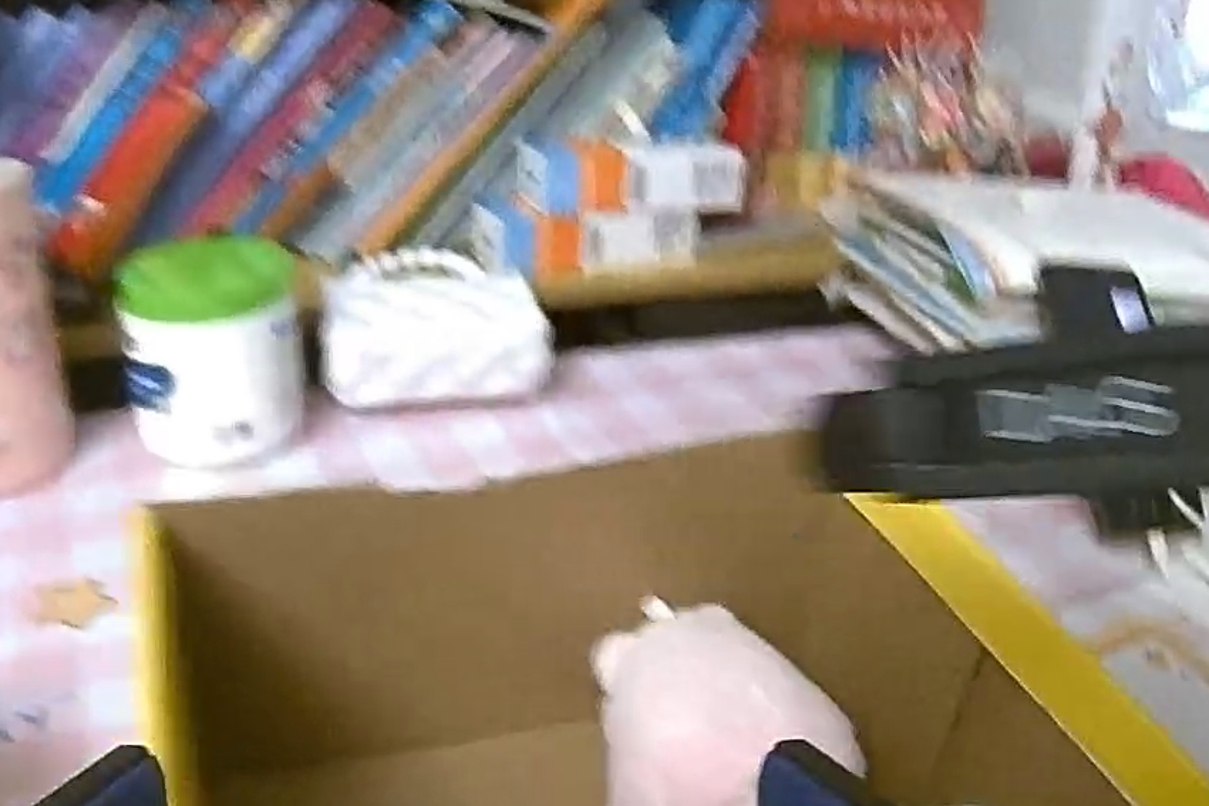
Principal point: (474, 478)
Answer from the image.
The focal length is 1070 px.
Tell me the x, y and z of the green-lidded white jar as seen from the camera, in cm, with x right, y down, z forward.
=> (-12.7, -7.4, 51.8)
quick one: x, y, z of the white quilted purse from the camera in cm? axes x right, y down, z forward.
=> (-1.8, -9.0, 58.4)
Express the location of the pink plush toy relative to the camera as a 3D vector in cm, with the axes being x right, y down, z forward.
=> (7.0, 7.3, 29.3)
